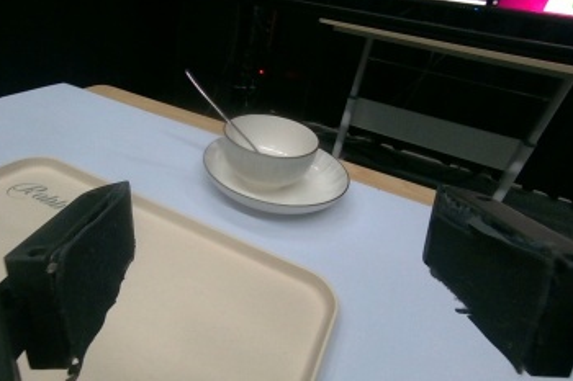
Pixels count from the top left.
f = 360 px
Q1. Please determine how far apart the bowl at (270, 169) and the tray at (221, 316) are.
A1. Estimated: 16.4 cm.

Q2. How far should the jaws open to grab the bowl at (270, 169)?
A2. That'd be about 10.9 cm.

